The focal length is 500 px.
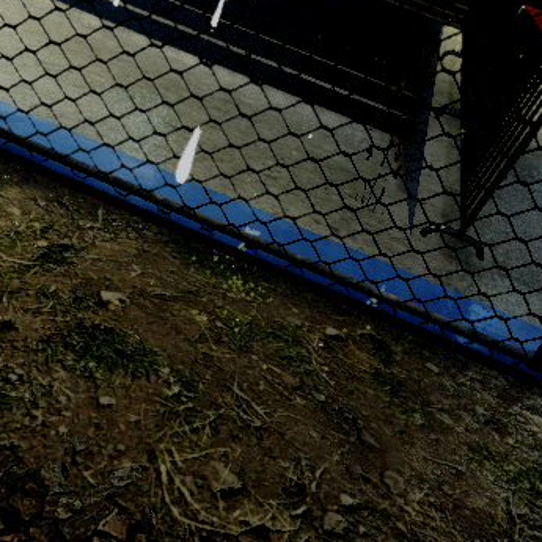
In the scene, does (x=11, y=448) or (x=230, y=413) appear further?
(x=230, y=413)

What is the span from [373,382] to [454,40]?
7197 millimetres

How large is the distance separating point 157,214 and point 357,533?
1.32m

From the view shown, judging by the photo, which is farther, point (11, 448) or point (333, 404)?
point (333, 404)

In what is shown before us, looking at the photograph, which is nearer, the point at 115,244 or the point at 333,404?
the point at 333,404

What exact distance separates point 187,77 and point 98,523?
4692mm

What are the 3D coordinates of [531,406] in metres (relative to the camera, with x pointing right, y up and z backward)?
(0.88, -0.46, -1.71)

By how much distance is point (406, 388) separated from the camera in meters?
1.54

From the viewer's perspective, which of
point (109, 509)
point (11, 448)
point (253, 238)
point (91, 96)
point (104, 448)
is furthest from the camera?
point (91, 96)

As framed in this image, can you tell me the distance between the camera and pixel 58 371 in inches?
43.8

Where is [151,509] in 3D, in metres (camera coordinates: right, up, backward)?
(-0.22, -0.44, -0.90)

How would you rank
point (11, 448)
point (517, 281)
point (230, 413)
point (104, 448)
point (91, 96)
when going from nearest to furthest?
1. point (11, 448)
2. point (104, 448)
3. point (230, 413)
4. point (517, 281)
5. point (91, 96)

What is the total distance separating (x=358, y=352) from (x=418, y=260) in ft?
3.37

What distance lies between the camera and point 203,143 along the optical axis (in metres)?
3.01

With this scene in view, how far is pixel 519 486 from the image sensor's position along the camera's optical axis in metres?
1.32

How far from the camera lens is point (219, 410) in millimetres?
1178

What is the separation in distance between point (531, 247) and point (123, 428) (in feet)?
9.25

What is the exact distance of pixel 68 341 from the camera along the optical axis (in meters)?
1.21

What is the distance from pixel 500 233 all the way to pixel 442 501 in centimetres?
231

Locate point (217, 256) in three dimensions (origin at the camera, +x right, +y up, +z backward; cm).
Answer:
(-20, 5, -188)

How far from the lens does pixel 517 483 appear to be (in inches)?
52.2

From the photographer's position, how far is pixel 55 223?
1680mm

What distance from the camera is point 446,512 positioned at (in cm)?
114
